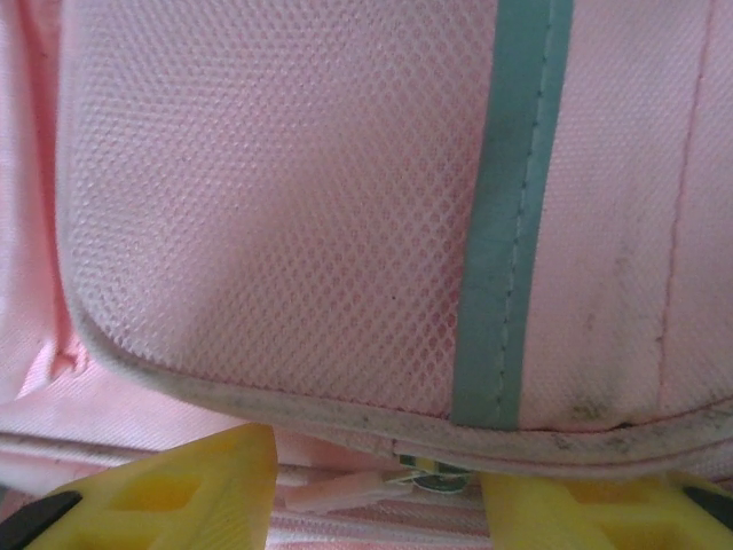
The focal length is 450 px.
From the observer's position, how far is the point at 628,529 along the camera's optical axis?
0.065m

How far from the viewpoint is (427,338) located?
3.03 inches

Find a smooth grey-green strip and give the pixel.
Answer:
[504, 206]

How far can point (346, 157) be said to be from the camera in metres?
0.076

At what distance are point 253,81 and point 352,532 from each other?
97mm

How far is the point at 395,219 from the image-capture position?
7.4 cm

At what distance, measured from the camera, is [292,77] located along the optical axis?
0.250ft

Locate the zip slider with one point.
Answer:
[418, 470]

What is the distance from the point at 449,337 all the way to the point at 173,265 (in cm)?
5.3

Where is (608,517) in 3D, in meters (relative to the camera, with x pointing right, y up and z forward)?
(0.036, -0.035, 0.067)

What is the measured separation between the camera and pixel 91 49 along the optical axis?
0.084 meters

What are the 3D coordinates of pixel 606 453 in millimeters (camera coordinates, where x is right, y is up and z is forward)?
(40, -29, 74)

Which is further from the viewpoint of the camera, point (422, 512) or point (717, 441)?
point (422, 512)

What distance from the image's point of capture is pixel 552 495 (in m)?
0.073

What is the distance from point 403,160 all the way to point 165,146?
0.148ft

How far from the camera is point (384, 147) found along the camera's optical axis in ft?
0.241

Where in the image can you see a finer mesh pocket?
[265, 206]

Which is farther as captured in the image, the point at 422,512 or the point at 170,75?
the point at 422,512
